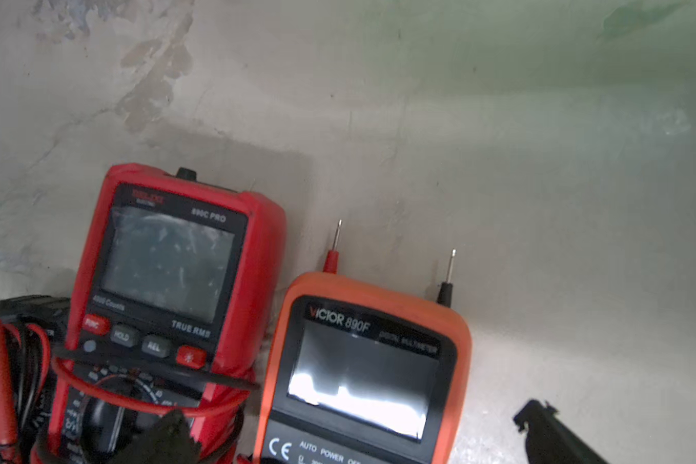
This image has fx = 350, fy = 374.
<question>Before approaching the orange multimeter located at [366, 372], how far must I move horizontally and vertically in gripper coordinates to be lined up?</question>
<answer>0.1 inches right / 0.9 inches down</answer>
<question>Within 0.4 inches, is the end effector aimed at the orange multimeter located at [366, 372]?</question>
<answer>nope</answer>
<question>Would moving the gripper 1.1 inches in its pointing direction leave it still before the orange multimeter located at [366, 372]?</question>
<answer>yep</answer>
